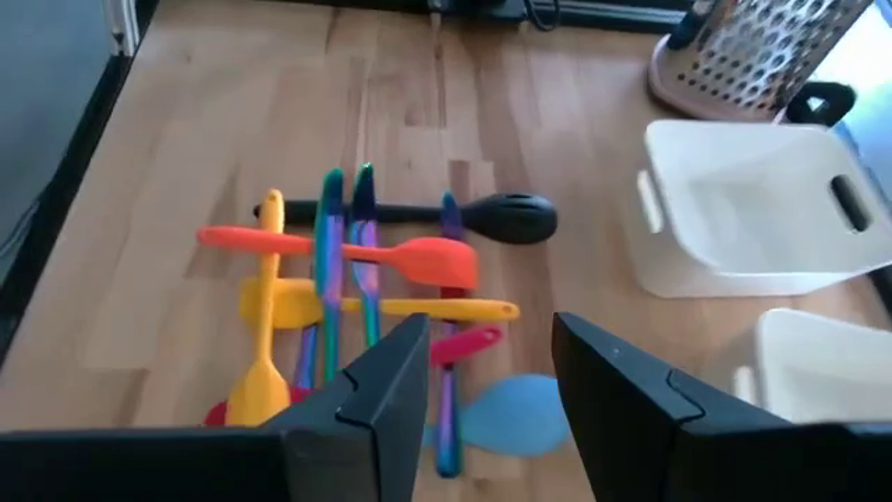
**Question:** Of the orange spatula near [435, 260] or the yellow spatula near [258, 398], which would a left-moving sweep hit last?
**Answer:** The yellow spatula

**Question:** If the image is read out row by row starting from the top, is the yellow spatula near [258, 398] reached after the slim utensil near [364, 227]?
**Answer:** Yes

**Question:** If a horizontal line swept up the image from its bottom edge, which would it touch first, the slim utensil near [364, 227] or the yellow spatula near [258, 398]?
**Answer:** The yellow spatula

